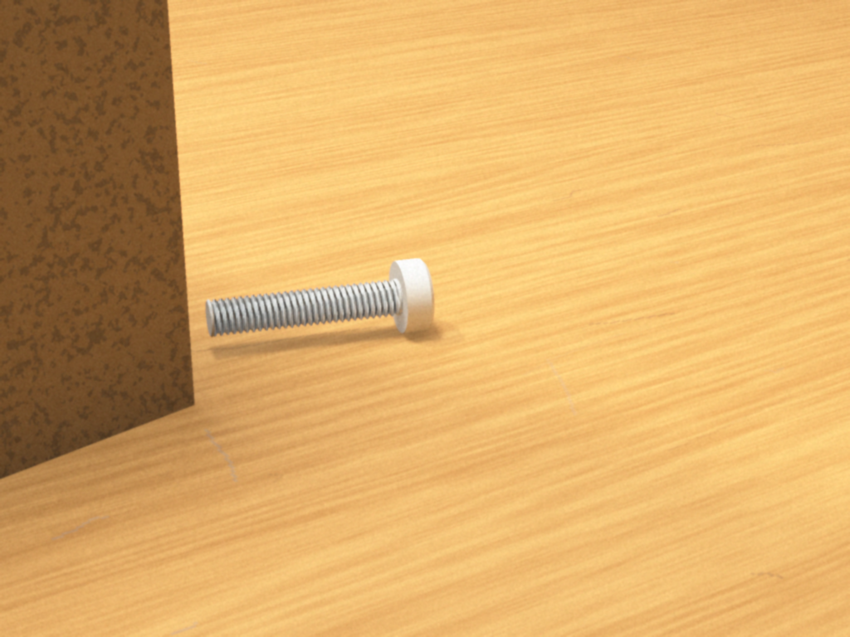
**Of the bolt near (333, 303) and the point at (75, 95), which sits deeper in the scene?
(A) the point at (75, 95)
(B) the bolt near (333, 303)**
(B)

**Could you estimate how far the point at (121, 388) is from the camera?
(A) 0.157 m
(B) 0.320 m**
(B)

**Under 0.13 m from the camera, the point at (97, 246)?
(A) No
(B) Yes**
(A)

